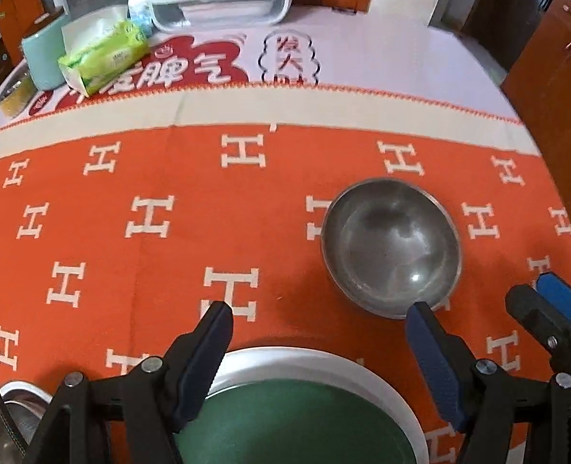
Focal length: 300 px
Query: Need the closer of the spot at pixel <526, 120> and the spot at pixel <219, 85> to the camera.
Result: spot at pixel <219, 85>
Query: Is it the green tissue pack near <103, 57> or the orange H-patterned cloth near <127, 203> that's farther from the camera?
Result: green tissue pack
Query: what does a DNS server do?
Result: Turns domain names into IP addresses
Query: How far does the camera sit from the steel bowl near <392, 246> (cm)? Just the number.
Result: 22.8
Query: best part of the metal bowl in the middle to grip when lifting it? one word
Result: Rim
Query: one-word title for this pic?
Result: Tabletop
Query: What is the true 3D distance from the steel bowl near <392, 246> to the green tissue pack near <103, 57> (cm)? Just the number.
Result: 46.0
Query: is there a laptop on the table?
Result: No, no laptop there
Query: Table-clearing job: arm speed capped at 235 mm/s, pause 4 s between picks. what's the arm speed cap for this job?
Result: The arm speed is capped at 235 mm/s.
